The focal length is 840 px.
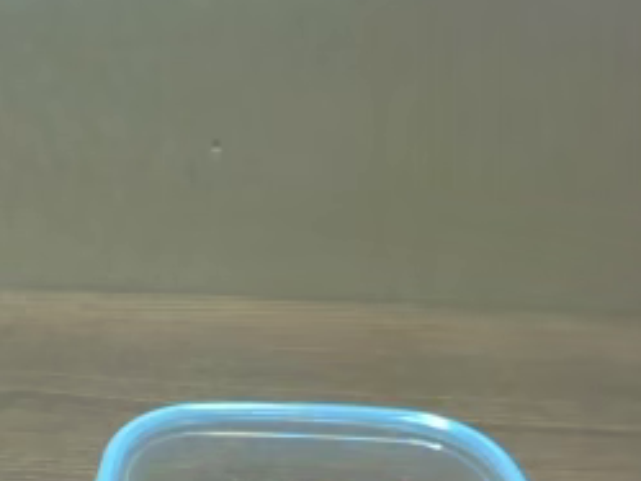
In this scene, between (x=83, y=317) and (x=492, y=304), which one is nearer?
(x=83, y=317)

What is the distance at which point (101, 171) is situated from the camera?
1.950 ft

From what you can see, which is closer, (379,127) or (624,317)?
(379,127)

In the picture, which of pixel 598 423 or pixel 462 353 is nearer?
pixel 598 423

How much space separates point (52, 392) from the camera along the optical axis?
1.546ft

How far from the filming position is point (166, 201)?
1.993ft

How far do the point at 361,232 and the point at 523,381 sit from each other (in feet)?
0.526

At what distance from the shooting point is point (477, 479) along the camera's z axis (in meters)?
0.336

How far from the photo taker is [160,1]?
56.4cm

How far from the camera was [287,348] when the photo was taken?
0.560m

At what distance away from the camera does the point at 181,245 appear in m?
0.620

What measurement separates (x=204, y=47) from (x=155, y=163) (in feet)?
0.286

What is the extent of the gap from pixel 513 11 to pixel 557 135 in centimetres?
9.2

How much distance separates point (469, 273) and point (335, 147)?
143mm

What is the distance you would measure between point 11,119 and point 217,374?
0.237 meters

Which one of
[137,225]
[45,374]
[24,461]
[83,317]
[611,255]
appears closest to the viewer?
[24,461]

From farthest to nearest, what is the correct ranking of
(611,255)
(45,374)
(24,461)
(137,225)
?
(611,255)
(137,225)
(45,374)
(24,461)

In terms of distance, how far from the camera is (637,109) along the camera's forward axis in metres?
0.629

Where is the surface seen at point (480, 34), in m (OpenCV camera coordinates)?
(0.103, -0.136, 0.598)

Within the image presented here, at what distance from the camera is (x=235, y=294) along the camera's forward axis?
25.06 inches

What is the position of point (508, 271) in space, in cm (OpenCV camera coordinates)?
(13.8, 2.5, 65.9)

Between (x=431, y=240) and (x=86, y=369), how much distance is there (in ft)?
0.909

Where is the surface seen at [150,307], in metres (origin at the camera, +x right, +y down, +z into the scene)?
(-0.125, 0.049, 0.600)
